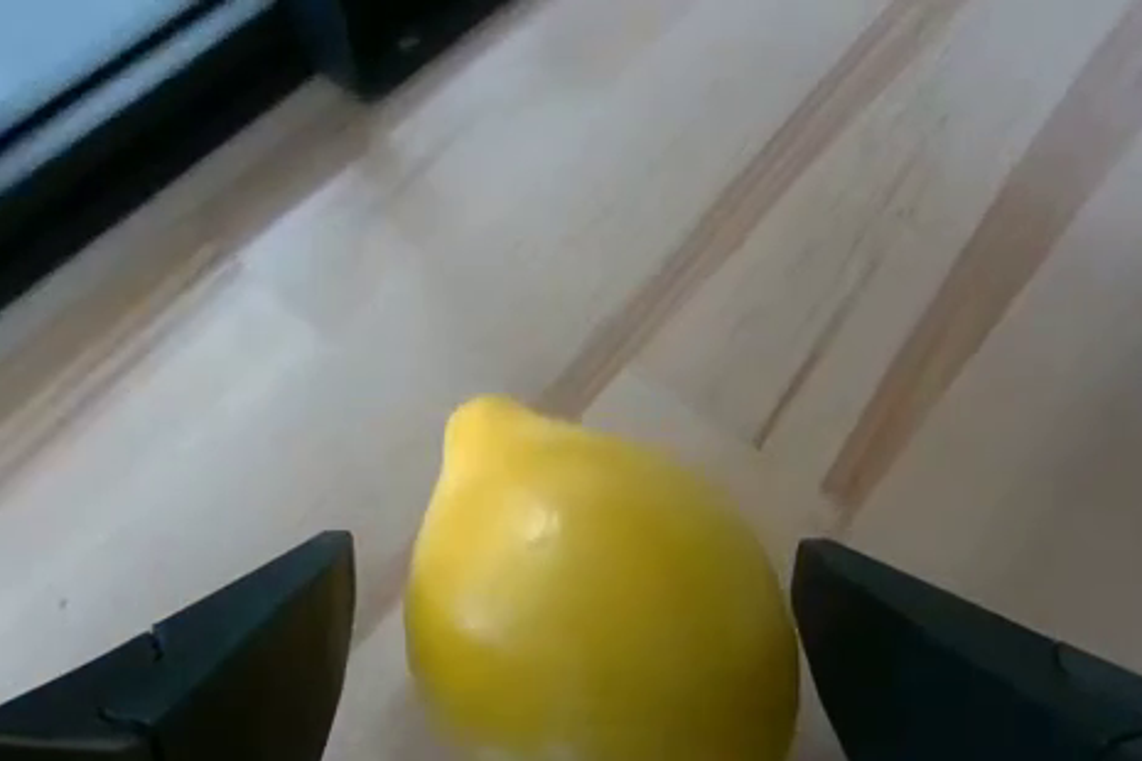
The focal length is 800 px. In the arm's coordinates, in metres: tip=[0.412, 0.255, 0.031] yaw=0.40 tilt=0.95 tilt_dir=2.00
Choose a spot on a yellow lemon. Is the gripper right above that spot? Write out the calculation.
Yellow lemon: at (605, 651)
Where the gripper would land: (583, 588)
Offset right in the picture ≈ 0.001 m
Offset up in the picture ≈ -0.018 m
Picture right, in the arm's axes = (cos(yaw), sin(yaw)) = (cos(0.40), sin(0.40)) = (0.921, 0.389)
Picture up, in the arm's axes = (-sin(yaw), cos(yaw)) = (-0.389, 0.921)
Move = offset right × picture right + offset up × picture up = 0.001 × (0.921, 0.389) + (-0.018) × (-0.389, 0.921) = (0.008, -0.016) m
Goal = tip + move = (0.412, 0.255) + (0.008, -0.016) = (0.420, 0.239) m
Length of the move = √(0.008² + (-0.016)²) = 0.018 m
Lined up (within 0.02 m)? 0.018 < 0.02, so yes
